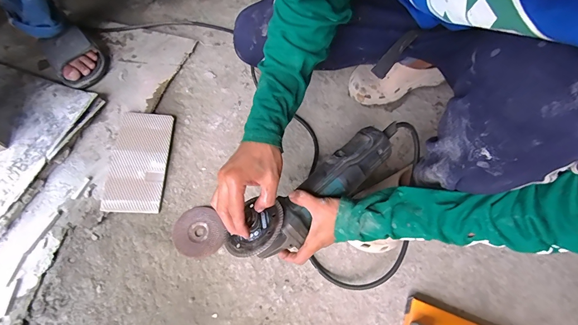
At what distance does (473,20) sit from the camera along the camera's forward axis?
233mm

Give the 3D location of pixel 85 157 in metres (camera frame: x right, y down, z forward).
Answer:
(-0.425, -0.010, 0.655)

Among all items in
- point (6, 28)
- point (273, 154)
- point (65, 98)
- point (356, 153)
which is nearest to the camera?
point (273, 154)

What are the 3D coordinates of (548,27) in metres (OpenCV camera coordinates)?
(0.159, -0.083, 0.191)

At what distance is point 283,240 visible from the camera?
469 mm

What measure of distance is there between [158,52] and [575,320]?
1034mm

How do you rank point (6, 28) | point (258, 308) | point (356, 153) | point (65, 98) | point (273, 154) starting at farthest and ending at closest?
point (6, 28), point (65, 98), point (258, 308), point (356, 153), point (273, 154)

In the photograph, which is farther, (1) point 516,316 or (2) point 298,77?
(1) point 516,316

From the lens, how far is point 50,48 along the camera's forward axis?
0.702 m

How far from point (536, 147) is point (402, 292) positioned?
16.54 inches

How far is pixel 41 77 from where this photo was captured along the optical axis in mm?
719

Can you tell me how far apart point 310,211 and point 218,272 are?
24.1 centimetres

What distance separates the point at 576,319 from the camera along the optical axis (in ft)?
1.817

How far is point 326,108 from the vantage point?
0.750 m

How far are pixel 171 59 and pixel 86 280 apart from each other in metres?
0.520

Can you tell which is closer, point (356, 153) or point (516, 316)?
point (356, 153)

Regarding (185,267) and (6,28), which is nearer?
(185,267)

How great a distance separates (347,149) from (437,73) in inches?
14.55

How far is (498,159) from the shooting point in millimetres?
255

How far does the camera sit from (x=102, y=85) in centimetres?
73.0

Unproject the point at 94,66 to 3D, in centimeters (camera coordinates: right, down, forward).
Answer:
(-45.5, -22.5, 73.3)

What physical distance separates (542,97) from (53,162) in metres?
0.768

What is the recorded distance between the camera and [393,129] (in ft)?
1.686
